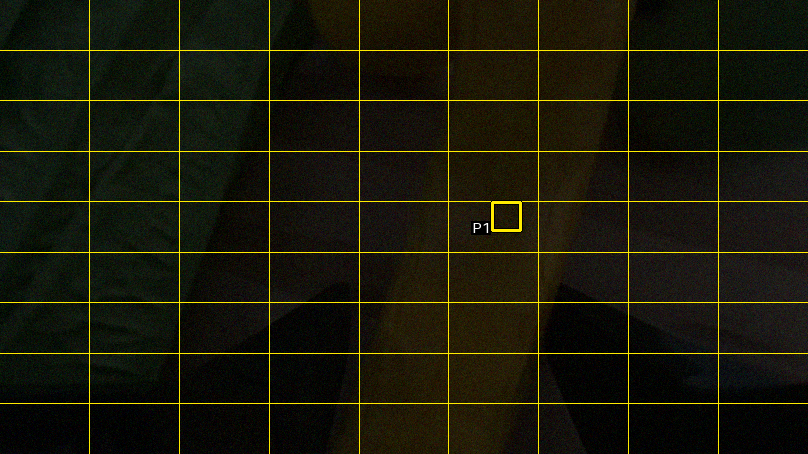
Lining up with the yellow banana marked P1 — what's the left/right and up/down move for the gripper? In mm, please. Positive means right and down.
+9, -29
